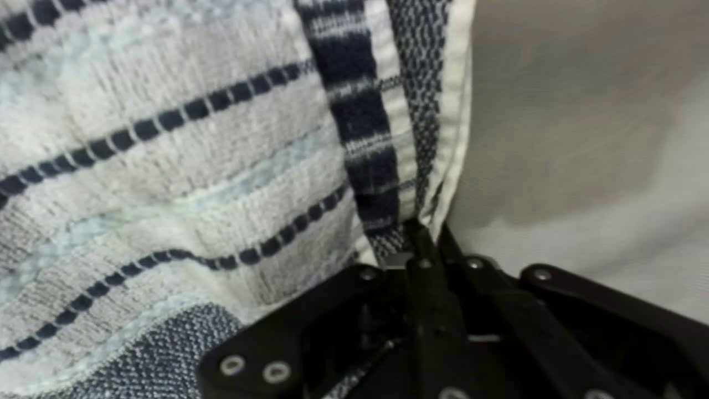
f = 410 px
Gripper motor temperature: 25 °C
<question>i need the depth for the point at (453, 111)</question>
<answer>~13.7 cm</answer>
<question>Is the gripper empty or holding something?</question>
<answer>The gripper appears to be holding the edge of the striped cloth.</answer>
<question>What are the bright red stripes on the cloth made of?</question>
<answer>The stripes are dark blue and light blue, not red.</answer>
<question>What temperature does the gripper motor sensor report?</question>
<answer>The gripper motor sensor reports 25 °C.</answer>
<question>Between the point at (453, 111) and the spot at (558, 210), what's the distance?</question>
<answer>~7.3 cm</answer>
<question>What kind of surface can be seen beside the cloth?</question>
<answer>Beside the cloth is a plain, pale surface with a shadow on it.</answer>
